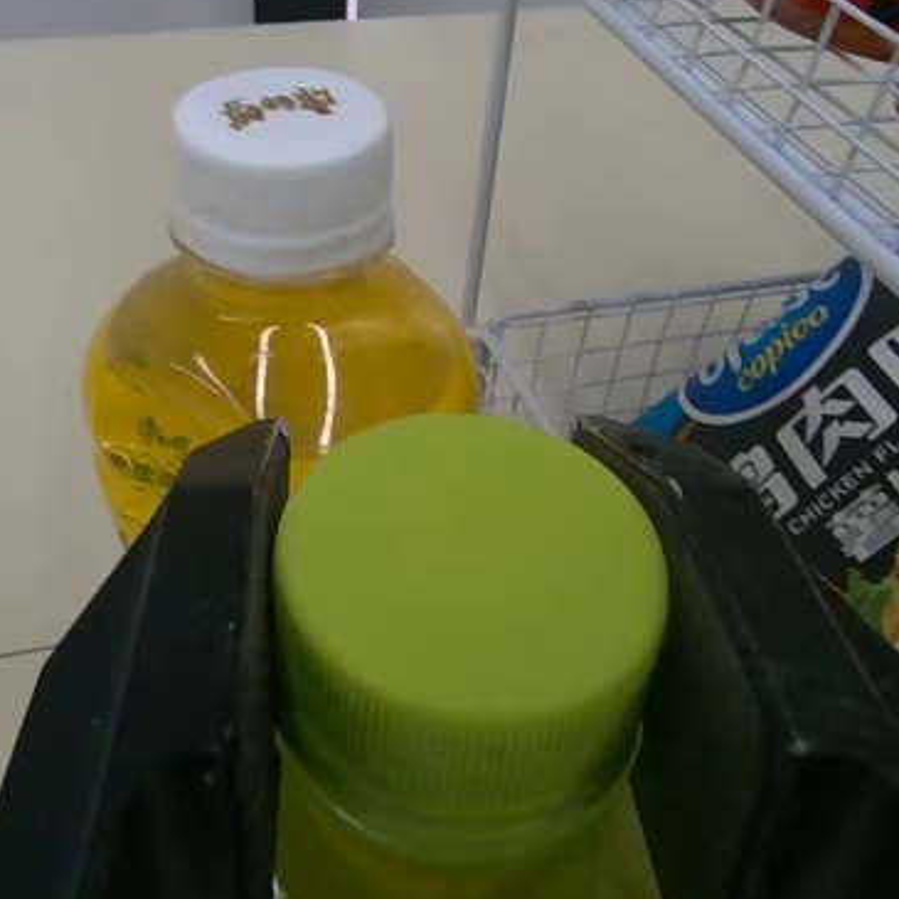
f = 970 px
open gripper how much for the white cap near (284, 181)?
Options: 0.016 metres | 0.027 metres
0.027 metres
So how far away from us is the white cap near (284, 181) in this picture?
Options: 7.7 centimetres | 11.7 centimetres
11.7 centimetres
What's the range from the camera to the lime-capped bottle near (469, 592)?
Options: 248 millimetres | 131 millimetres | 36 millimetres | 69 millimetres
69 millimetres
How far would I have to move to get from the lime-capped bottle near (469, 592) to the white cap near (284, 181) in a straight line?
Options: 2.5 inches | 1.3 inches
2.5 inches
